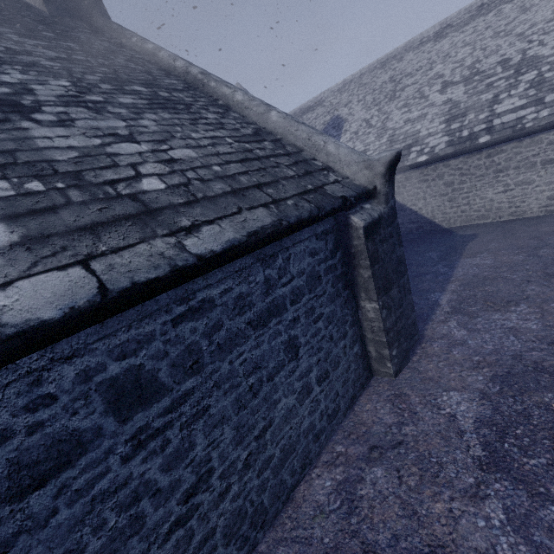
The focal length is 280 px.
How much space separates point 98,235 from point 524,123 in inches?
500

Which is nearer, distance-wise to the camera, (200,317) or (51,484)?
(51,484)

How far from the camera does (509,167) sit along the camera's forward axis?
381 inches

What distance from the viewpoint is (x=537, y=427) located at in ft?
9.97

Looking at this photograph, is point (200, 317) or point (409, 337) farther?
point (409, 337)

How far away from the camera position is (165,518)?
2129 millimetres

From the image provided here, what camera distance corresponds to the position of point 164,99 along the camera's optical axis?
443 centimetres

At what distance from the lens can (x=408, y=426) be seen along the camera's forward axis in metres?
3.51

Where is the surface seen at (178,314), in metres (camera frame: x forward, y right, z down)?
(2.24, -0.79, 0.30)

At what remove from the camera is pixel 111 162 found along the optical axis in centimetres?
278

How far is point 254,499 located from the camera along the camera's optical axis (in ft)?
9.01

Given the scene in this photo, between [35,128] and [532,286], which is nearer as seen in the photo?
[35,128]

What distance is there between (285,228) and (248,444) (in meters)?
2.17

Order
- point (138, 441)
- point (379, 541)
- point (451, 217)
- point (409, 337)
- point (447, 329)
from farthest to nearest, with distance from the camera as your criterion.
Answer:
point (451, 217), point (447, 329), point (409, 337), point (379, 541), point (138, 441)

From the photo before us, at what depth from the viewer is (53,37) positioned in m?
4.99

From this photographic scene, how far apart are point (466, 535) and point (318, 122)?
19.7 meters

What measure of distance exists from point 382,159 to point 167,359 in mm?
3844

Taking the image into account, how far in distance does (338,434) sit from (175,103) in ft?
18.1

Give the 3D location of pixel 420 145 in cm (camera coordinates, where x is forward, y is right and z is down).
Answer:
(1158, 599, -548)

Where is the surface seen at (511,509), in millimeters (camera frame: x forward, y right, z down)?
(2449, 2070, 2055)

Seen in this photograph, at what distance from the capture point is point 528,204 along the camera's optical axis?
9.73m

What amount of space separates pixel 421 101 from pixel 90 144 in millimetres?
14507

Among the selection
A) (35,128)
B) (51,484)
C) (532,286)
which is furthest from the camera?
(532,286)
